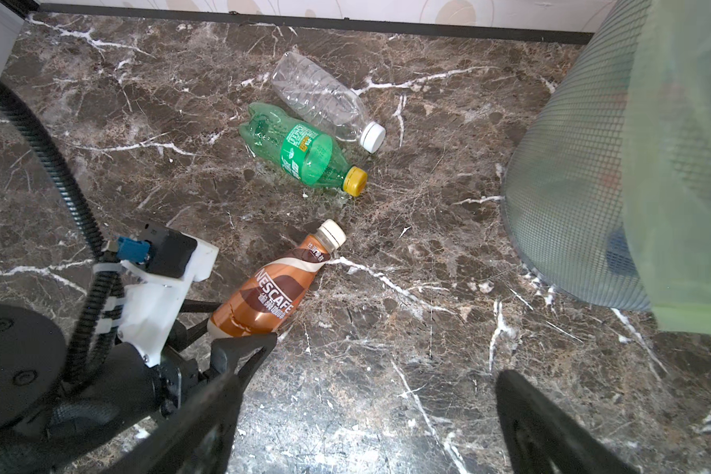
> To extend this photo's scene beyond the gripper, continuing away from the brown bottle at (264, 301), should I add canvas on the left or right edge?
right
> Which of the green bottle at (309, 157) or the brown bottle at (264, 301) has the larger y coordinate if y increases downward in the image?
the brown bottle
